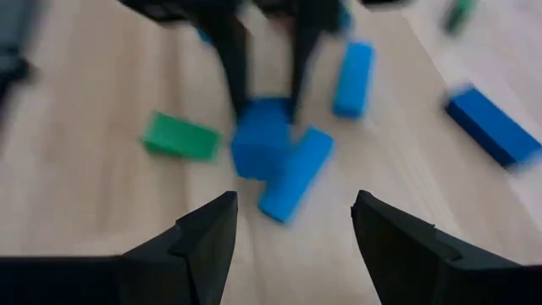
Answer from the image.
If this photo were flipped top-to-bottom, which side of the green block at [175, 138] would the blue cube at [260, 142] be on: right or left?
right
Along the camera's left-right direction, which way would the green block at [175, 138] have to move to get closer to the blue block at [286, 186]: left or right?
right
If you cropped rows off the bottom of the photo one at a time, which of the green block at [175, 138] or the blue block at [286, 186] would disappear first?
the blue block
